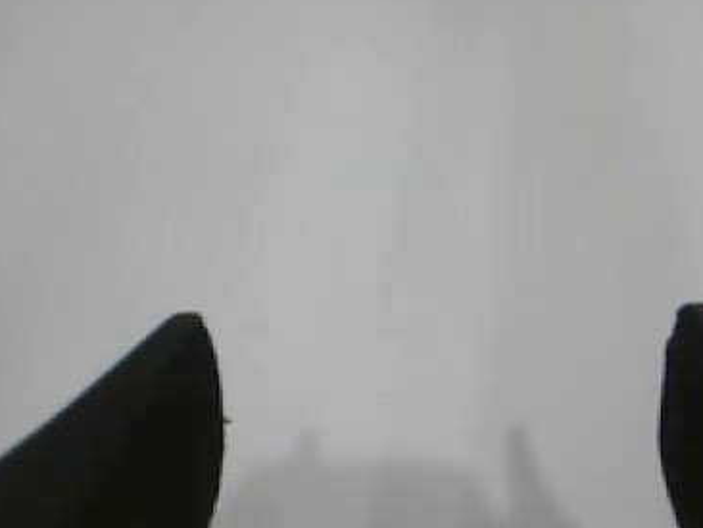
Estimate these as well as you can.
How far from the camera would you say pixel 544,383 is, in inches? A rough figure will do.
12 inches.
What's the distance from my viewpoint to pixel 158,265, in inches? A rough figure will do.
13 inches.
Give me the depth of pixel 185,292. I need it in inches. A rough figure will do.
13 inches.
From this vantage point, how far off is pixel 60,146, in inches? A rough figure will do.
14 inches.
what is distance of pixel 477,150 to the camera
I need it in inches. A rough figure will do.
14 inches.
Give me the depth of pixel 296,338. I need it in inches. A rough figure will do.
12 inches.
